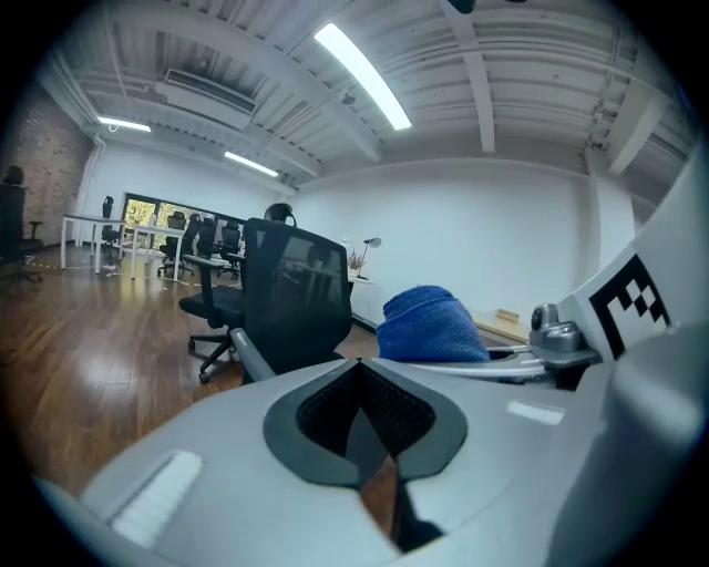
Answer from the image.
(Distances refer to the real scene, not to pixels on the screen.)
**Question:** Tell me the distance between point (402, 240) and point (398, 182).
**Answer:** 0.98 meters

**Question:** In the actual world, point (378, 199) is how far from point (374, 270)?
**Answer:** 1.18 meters

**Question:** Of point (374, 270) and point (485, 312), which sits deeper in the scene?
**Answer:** Point (374, 270)

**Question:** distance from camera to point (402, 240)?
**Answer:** 2.31 meters

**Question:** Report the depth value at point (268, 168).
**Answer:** 2.98 meters

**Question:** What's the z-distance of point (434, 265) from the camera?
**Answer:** 2.01 meters

